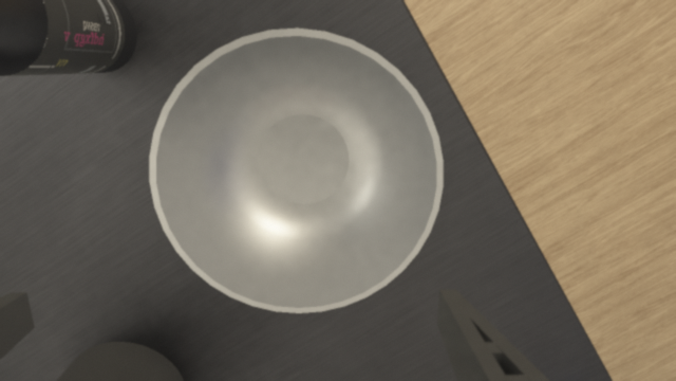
How far do the arm's fingertips sit from the bowl at (296, 170) (meters)? 0.146
From the wrist camera view, how far is pixel (31, 164) from the fingertips (meters)? 0.210
I want to point straight at the bottle at (64, 36). In my camera view, up or down? up
Which way should I jog the tool to line it up with the bottle at (64, 36), left or right? left
I'm the arm. In my wrist camera, how far is pixel (258, 372) above or below where I'm pointing (meters)? down 0.140
Along the direction of approach, how far does the bottle at (64, 36) lie ahead of the tips (meters)? 0.080
Along the tool's up/down axis, how far is pixel (235, 0) from the gripper's pointing line (meters)? up 0.095
